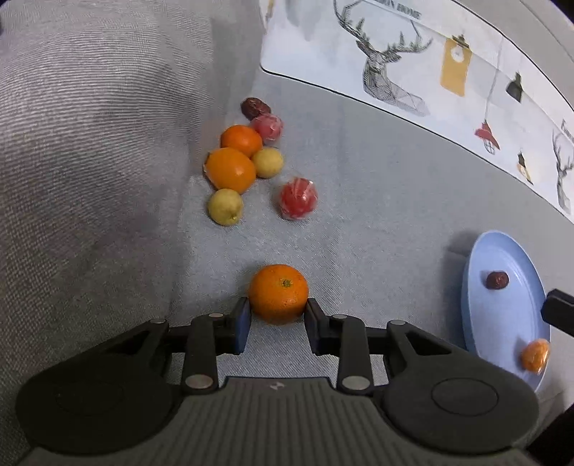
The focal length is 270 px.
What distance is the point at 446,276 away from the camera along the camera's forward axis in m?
0.217

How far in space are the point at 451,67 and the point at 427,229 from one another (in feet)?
1.175

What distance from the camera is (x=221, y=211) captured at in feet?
0.604

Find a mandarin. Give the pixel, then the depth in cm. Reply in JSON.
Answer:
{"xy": [278, 294], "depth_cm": 13.9}

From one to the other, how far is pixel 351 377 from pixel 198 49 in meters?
0.165

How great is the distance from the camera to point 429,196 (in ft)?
0.859

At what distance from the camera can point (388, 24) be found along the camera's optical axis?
31.5cm

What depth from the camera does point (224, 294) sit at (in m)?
0.170

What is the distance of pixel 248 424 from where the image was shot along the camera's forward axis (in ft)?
0.155

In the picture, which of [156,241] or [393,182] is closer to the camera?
[156,241]

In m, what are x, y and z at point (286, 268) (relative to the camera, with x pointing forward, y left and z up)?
(0.151, -0.004, -0.016)

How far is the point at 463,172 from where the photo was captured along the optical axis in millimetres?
306

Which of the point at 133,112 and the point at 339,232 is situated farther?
the point at 339,232

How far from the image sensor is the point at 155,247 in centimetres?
11.9

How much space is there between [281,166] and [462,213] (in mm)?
222

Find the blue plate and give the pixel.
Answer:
[477, 323]

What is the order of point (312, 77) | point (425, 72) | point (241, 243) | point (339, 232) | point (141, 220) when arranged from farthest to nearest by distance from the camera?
point (425, 72)
point (312, 77)
point (339, 232)
point (241, 243)
point (141, 220)

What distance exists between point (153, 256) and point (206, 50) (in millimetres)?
122

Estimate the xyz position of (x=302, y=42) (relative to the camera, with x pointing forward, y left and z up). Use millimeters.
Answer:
(342, -37, 312)
